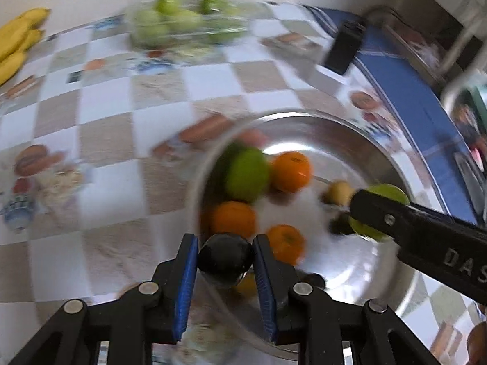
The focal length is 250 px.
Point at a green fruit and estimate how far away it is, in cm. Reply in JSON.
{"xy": [248, 173], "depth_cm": 20.8}
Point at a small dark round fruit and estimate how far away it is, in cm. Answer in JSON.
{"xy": [225, 257], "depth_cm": 10.8}
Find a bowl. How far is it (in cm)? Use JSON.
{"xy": [360, 269], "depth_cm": 20.6}
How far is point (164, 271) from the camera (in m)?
0.094
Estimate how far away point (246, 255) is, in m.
0.111
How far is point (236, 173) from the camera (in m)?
0.208
